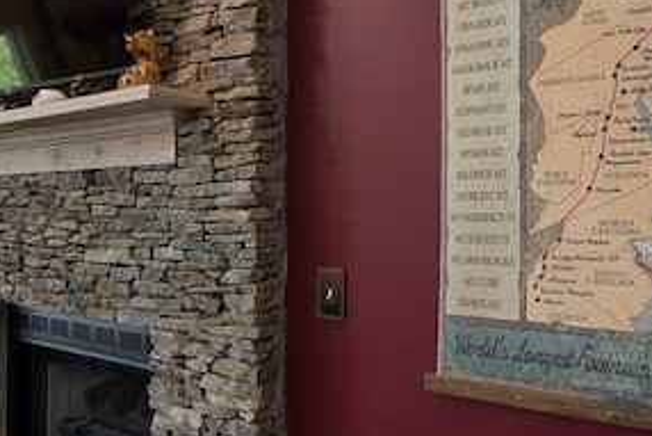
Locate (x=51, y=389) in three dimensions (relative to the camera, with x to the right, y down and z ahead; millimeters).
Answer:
(-1033, 642, 2506)

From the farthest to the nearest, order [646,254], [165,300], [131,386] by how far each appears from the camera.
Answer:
[131,386] > [165,300] > [646,254]

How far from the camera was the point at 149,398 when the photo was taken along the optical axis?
6.58 ft

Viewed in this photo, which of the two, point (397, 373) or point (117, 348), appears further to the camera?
point (117, 348)

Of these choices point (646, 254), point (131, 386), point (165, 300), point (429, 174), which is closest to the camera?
point (646, 254)

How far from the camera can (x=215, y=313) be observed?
68.4 inches

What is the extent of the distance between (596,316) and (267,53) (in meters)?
0.99

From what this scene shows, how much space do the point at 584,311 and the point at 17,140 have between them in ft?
5.99

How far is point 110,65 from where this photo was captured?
73.2 inches

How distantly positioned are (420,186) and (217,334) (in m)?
0.65

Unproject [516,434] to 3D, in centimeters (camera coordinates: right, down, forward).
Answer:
(41, 46, 143)

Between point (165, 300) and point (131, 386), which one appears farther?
point (131, 386)

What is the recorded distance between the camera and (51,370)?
2.50 meters

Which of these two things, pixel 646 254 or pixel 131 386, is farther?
pixel 131 386

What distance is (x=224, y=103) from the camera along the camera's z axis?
1716mm

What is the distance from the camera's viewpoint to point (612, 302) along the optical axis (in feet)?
4.22

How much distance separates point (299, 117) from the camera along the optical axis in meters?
1.74

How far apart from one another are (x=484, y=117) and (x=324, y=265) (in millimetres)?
548

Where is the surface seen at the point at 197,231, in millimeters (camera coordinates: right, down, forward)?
(-341, 36, 1765)

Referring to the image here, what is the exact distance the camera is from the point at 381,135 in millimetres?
1607

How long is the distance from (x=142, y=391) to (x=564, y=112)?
157cm

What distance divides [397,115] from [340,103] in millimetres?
165

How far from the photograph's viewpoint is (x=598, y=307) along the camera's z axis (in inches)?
51.3
